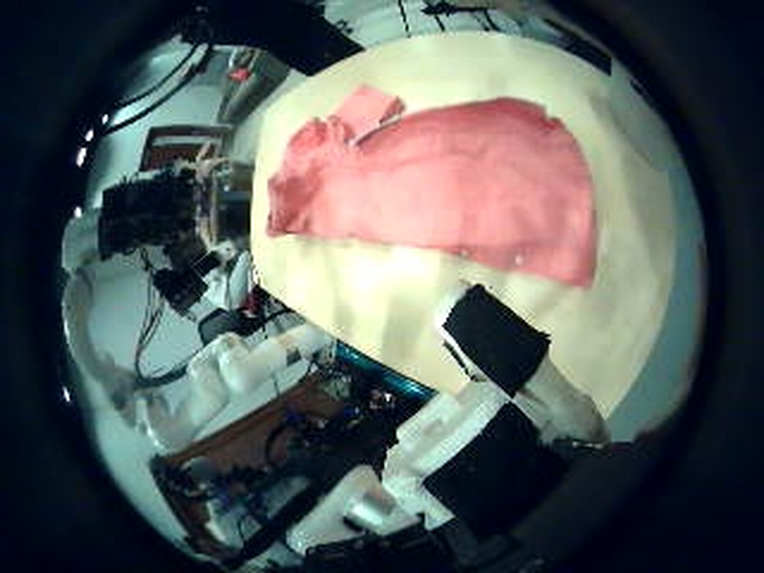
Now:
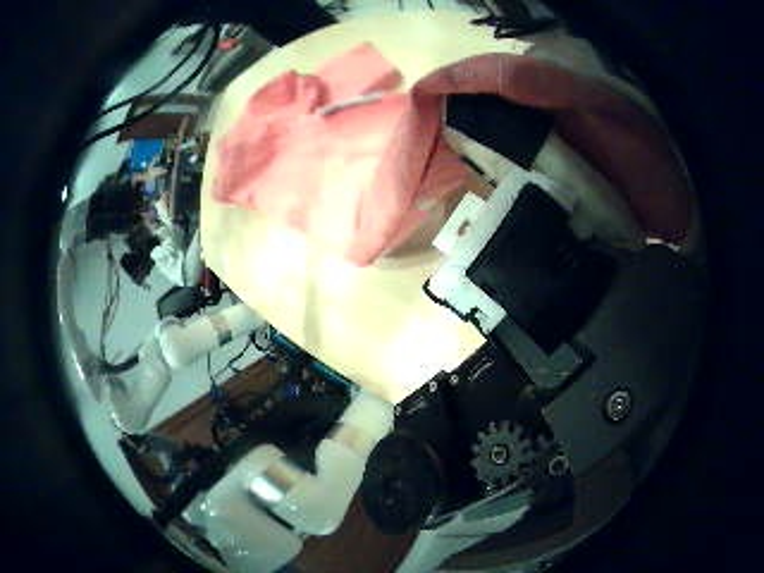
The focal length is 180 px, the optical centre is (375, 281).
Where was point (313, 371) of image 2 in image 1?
[386, 386]
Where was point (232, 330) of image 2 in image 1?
[300, 350]
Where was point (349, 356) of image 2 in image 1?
[439, 367]
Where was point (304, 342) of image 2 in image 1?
[386, 357]
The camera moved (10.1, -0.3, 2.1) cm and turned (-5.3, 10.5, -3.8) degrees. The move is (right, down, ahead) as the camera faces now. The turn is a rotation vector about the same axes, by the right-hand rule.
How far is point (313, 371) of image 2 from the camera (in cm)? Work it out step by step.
In image 1: (386, 386)
Lens distortion: too large to triangulate
Depth by eye ≈ 47.1 cm
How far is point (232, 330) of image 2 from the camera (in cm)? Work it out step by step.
In image 1: (300, 350)
Lens distortion: too large to triangulate
Depth by eye ≈ 41.3 cm
